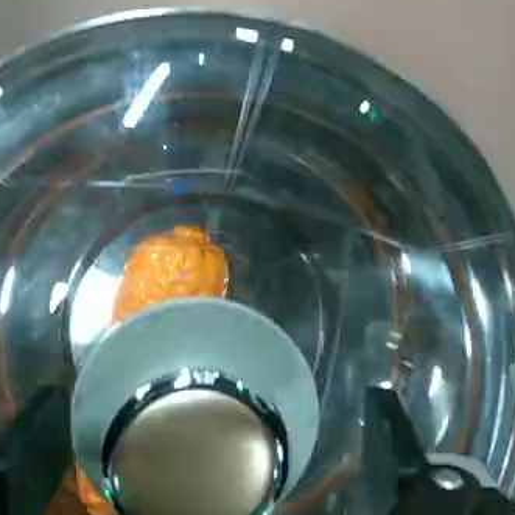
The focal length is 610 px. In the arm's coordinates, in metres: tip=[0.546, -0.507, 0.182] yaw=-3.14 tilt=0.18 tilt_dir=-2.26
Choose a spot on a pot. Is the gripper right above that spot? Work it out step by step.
Pot: pixel (220, 122)
Spot straight below the gripper: (219, 408)
Offset right in the image: about 0.003 m
Offset up in the image: about 0.082 m
Image right, in the arm's axes = (cos(yaw), sin(yaw)) = (cos(-3.14), sin(-3.14)) = (-1.000, -0.002)
Image up, in the arm's axes = (-sin(yaw), cos(yaw)) = (0.002, -1.000)
Move = offset right * image right + offset up * image up = 0.003 * (-1.000, -0.002) + 0.082 * (0.002, -1.000) = (-0.003, -0.082) m
Goal = tip + move = (0.546, -0.507) + (-0.003, -0.082) = (0.543, -0.589) m
Length of the move = sqrt((-0.003)^2 + (-0.082)^2) = 0.082 m
Lined up (within 0.02 m)? 0.082 >= 0.02, so no
